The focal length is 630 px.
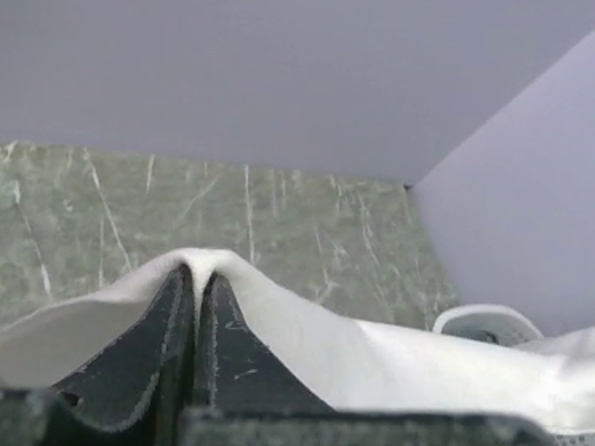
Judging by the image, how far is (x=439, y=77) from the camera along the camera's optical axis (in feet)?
2.895

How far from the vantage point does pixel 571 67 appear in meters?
0.921

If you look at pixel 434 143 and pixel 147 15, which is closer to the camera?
pixel 147 15

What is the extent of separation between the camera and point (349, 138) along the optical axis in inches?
37.02

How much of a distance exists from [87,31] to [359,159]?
1.653 ft

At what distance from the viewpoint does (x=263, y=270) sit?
807mm

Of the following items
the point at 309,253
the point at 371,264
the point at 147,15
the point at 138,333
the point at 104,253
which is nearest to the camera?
the point at 138,333

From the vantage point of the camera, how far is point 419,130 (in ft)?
3.222

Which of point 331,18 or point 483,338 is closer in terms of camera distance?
point 331,18

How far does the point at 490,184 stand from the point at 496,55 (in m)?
0.221

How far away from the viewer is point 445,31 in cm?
80.1

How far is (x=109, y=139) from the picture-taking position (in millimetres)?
764

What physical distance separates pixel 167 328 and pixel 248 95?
2.302 ft

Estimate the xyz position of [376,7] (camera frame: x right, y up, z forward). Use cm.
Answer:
(8.9, 24.7, 72.3)

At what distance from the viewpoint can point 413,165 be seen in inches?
42.14

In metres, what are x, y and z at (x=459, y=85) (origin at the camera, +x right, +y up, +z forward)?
(0.228, 0.196, 0.914)

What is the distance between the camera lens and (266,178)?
2.993ft

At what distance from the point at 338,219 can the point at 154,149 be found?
0.300m

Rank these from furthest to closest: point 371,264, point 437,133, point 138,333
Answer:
point 437,133
point 371,264
point 138,333

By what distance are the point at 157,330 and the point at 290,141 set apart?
80.6cm

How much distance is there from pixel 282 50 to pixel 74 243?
0.326 metres

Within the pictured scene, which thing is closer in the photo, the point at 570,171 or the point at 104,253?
the point at 104,253

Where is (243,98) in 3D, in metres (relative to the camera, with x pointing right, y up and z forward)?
(-0.068, 0.157, 0.781)
